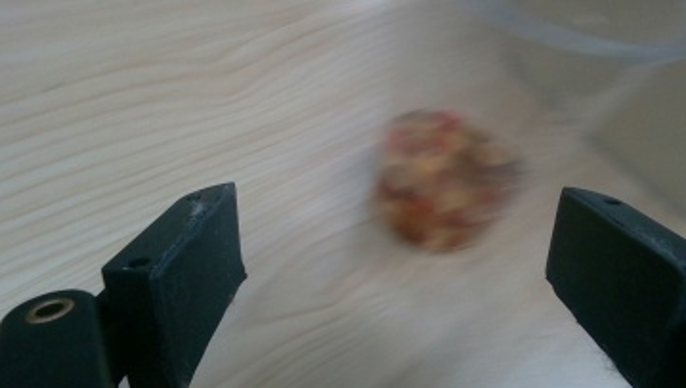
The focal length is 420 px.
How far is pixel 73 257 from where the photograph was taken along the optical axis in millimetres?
139

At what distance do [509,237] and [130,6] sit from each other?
0.726 feet

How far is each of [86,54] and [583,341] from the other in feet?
0.791

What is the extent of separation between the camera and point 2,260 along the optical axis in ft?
0.445

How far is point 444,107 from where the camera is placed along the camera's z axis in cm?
20.4

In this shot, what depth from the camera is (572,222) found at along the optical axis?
8.4cm

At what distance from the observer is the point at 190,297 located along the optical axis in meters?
0.072

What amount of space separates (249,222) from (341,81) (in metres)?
0.091

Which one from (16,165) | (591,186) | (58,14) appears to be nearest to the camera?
(16,165)

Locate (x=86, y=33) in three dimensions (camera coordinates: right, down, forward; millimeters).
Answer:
(-124, -78, 206)

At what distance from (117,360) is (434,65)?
203mm

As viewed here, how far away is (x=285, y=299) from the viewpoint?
0.138 meters

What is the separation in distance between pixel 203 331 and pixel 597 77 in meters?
0.249

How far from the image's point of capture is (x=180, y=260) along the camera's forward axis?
0.069 m

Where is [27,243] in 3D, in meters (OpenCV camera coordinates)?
(-0.104, 0.017, 0.140)

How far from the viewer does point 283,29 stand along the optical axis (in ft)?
0.745

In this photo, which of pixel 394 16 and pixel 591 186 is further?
pixel 394 16

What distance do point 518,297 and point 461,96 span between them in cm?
10.8

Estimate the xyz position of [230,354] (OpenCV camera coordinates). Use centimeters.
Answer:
(-3.4, 4.9, 12.7)

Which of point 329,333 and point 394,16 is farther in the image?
point 394,16

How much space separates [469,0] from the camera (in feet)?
0.887

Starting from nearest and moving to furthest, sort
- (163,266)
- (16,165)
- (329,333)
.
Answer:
(163,266) < (329,333) < (16,165)

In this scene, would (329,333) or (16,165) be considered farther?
(16,165)
